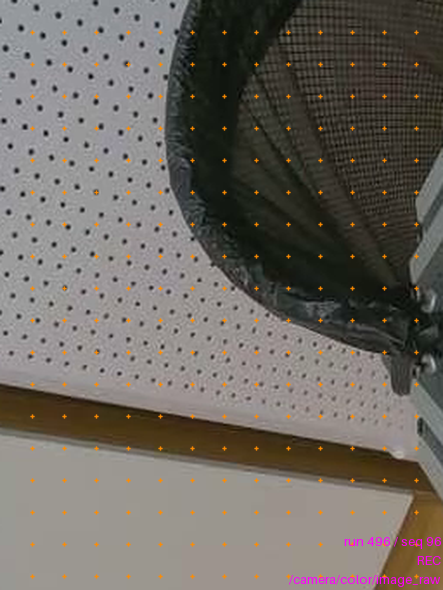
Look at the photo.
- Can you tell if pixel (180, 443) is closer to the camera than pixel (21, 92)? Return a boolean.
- False
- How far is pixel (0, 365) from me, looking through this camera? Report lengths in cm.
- 60.1 cm
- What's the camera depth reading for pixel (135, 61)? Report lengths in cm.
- 55.5 cm
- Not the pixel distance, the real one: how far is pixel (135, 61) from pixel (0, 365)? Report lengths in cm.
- 27.7 cm
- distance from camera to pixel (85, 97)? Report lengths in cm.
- 55.5 cm
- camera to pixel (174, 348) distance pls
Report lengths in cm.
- 63.1 cm
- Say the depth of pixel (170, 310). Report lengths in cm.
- 62.0 cm
